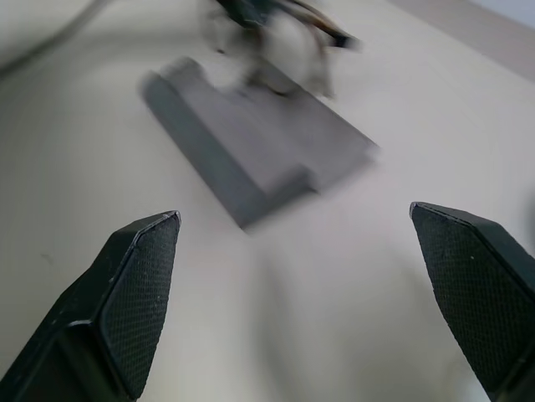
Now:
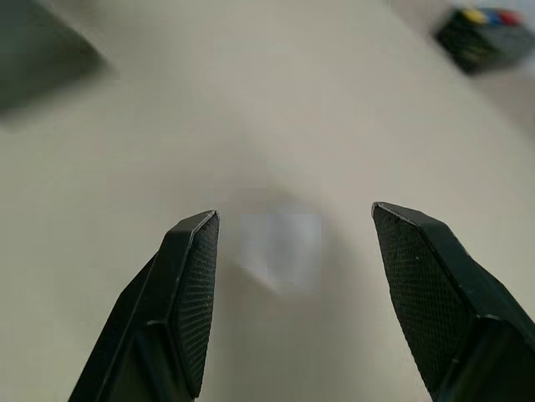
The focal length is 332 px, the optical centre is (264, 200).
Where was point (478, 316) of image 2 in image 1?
on the gripper
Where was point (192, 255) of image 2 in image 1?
on the gripper
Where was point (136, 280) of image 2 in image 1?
on the gripper
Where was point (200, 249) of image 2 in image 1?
on the gripper
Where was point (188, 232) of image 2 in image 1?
on the gripper
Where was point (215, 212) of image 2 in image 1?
on the gripper
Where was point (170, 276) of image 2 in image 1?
on the gripper
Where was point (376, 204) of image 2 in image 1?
on the gripper
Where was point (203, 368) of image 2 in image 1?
on the gripper
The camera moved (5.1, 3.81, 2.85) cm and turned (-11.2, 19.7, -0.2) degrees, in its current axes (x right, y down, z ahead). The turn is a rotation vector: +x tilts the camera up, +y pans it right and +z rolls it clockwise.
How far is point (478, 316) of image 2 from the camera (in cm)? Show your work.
In image 1: it moves with the camera, so can't triangulate
Depth by eye ~ 5.6 cm
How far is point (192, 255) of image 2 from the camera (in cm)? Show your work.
In image 1: it moves with the camera, so can't triangulate
Depth by eye ~ 7.1 cm
